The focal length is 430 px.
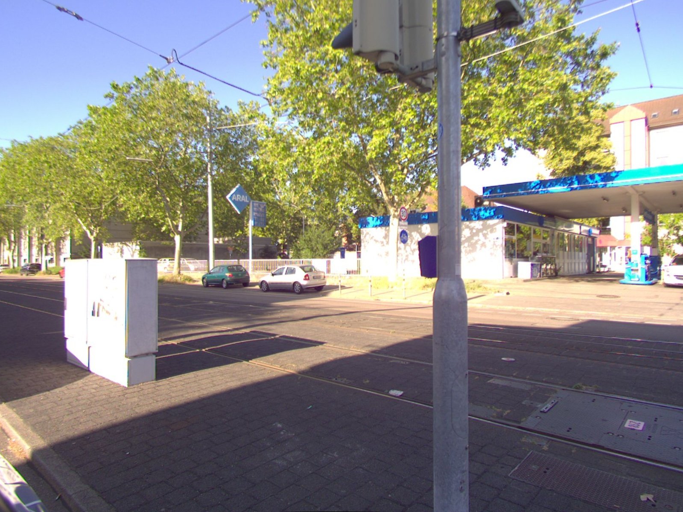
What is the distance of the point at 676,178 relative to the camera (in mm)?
17925

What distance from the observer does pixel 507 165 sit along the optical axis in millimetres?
20861

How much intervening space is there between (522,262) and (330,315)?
1656 centimetres

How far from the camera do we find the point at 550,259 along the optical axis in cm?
2599

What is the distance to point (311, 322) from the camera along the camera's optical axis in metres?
9.61

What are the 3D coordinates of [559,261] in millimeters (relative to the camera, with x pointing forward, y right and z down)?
(31377, 15926, 391)

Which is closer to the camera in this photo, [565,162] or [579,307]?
[579,307]

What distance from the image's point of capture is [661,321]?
10613mm

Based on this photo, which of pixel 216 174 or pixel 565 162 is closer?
pixel 216 174

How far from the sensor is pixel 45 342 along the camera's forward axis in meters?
7.38

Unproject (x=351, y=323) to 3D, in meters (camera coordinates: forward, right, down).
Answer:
(9.28, 0.21, 1.43)

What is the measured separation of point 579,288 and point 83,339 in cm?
1871

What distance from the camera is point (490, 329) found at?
27.9 feet

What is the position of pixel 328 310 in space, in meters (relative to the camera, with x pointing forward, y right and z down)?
(12.15, -0.39, 1.51)

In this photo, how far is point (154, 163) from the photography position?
1191 inches

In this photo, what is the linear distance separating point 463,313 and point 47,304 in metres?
14.2

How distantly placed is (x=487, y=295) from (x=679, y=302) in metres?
6.15

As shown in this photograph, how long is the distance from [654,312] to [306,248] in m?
23.2

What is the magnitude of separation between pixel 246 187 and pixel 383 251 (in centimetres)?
1194

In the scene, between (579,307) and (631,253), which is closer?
(579,307)

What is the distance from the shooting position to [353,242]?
7251 cm

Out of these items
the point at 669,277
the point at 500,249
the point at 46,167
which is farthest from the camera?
the point at 46,167

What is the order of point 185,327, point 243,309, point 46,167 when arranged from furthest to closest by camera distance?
point 46,167
point 243,309
point 185,327
